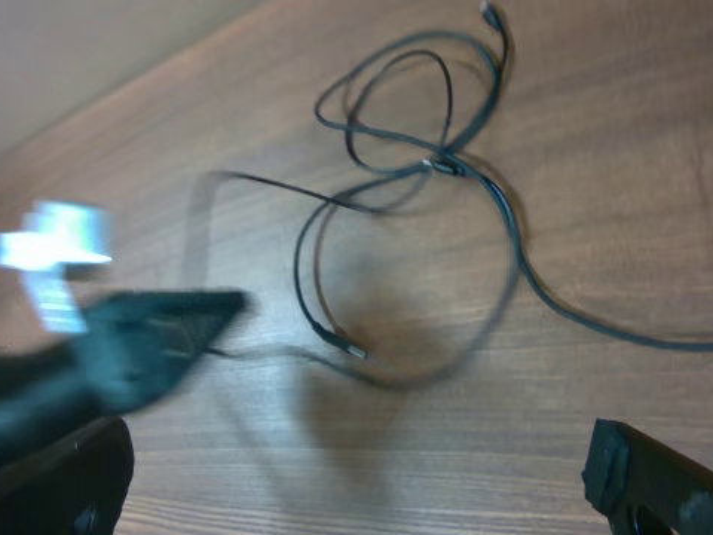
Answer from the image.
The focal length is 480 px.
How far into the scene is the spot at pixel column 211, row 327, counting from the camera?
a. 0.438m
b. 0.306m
b.
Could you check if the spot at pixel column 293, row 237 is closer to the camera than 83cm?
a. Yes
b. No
a.
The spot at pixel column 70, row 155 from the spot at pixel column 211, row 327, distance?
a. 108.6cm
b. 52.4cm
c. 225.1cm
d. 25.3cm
b.
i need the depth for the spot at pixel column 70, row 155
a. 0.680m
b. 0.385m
a.
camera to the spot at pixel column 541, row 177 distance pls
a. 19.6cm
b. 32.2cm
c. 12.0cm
b.
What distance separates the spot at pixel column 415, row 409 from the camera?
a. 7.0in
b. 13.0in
b.
